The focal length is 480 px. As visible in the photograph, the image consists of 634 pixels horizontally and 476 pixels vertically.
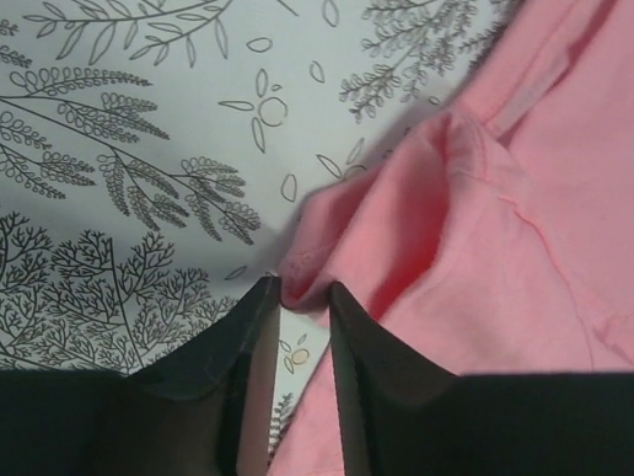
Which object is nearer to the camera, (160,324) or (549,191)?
(160,324)

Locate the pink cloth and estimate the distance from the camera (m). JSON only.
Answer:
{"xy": [536, 180], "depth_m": 0.179}

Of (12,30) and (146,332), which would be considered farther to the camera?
(146,332)

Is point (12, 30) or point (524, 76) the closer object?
point (12, 30)

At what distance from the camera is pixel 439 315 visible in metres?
0.177

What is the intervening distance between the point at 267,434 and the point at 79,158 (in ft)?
0.269

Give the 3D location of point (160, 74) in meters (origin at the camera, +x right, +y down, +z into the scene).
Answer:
(-0.037, -0.039, 0.113)

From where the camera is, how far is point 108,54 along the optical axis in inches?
4.18

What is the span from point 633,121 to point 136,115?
189mm

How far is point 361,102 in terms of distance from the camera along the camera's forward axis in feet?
0.460

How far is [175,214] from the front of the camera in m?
0.132

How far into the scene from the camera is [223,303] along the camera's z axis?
0.503 ft

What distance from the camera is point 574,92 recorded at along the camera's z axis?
0.169 m

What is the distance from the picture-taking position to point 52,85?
10.4cm

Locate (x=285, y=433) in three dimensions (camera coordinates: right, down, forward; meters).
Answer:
(-0.013, 0.081, 0.199)

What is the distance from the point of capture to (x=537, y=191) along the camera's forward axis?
0.179 metres
